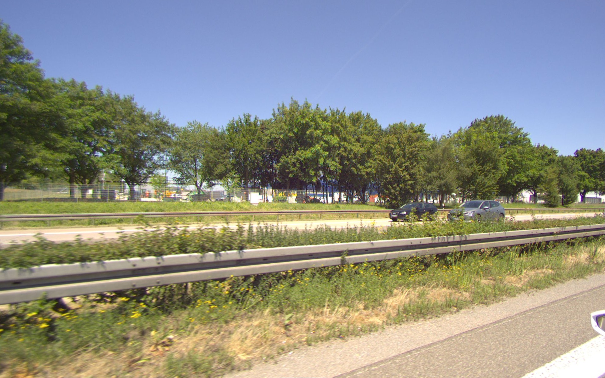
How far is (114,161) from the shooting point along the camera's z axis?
40594mm

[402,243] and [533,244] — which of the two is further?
[533,244]

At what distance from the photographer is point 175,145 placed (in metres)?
47.1

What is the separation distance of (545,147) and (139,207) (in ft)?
284

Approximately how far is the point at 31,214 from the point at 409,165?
106ft

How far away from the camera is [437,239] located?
5489 mm

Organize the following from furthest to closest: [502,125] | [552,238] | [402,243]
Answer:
[502,125], [552,238], [402,243]

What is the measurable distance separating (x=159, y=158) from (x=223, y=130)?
1142 centimetres

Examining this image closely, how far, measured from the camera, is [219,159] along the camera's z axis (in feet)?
145

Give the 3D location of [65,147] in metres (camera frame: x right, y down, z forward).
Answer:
(-24.99, -4.39, 32.44)

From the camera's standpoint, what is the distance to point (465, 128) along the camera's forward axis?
61257 mm

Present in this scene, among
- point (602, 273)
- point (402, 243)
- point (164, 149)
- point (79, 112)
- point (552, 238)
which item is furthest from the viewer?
point (164, 149)

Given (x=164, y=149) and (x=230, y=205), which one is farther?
(x=164, y=149)

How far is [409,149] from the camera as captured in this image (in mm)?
35144

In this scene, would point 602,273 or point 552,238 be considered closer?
point 602,273

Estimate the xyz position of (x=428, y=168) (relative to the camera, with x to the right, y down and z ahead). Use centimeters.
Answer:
(1630, -294, 4097)

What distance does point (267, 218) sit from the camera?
22994mm

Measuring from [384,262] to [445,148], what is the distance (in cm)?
4039

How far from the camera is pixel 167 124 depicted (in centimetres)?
4969

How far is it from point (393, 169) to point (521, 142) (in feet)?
157

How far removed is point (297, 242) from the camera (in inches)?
163

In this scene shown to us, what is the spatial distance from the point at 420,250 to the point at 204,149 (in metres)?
42.1

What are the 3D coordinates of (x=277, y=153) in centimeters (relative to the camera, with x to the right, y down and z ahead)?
(-422, -553, 4758)
